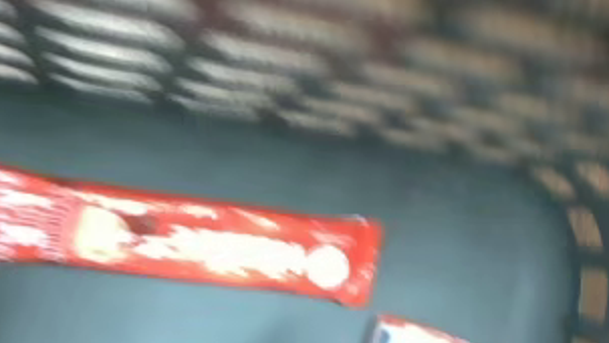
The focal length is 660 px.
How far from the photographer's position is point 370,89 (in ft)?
0.573

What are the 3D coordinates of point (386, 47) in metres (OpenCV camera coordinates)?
(0.017, -0.026, 0.139)

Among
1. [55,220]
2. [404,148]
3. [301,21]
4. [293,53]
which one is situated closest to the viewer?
[301,21]

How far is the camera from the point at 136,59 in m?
0.169

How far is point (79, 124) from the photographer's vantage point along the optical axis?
22.6 cm

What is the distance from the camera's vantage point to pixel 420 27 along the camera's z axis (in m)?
0.124

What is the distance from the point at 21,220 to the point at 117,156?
3.9 centimetres

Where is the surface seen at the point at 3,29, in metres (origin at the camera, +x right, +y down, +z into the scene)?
(-0.073, -0.035, 0.157)

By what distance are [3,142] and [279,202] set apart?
10.0 cm

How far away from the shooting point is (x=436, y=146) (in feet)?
0.799

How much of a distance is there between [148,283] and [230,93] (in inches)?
3.23

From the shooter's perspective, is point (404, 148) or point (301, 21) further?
point (404, 148)

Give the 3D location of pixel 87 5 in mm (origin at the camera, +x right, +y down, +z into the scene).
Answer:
(-44, -34, 133)

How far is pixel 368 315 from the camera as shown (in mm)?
260

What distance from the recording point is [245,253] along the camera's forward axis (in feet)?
0.790

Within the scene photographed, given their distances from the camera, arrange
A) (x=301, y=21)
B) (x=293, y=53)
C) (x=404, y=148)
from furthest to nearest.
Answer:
(x=404, y=148)
(x=293, y=53)
(x=301, y=21)

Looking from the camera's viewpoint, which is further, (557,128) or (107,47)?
(557,128)

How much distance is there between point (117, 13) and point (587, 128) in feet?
0.429

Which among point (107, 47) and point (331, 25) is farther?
point (107, 47)

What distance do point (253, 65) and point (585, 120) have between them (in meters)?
0.089

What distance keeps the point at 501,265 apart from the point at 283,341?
0.318ft

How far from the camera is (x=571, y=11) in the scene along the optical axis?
10.8 centimetres

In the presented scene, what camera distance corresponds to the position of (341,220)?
25.3cm
